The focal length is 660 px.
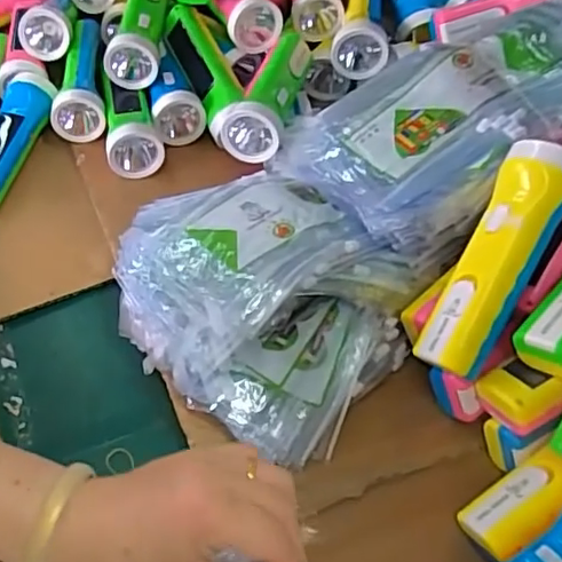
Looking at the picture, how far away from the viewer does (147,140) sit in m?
0.613

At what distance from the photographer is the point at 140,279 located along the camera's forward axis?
0.503m

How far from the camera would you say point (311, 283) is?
0.472m

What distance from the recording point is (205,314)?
466 mm

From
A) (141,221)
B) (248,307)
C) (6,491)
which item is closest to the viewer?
(6,491)

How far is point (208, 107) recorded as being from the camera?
0.682 metres

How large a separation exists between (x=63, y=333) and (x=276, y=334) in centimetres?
19.5

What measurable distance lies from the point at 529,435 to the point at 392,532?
11.0cm

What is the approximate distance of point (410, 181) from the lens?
51.1 cm

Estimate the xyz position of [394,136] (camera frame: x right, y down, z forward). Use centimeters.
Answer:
(8.6, -11.4, 53.9)

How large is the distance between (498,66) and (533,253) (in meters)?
0.186

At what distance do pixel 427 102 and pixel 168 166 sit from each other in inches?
10.19

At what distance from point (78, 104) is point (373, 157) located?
0.992ft

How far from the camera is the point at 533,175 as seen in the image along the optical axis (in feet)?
1.505

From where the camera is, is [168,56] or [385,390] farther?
[168,56]

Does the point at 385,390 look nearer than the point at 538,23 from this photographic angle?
Yes

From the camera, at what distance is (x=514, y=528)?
0.422 m

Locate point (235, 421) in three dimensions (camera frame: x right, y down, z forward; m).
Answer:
(-0.034, 0.098, 0.461)

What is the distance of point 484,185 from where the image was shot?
0.494 m

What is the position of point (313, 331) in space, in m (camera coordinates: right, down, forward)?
(0.021, 0.037, 0.496)

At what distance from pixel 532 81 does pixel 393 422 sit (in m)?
0.290

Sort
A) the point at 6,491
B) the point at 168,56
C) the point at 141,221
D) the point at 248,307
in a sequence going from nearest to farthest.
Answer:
1. the point at 6,491
2. the point at 248,307
3. the point at 141,221
4. the point at 168,56
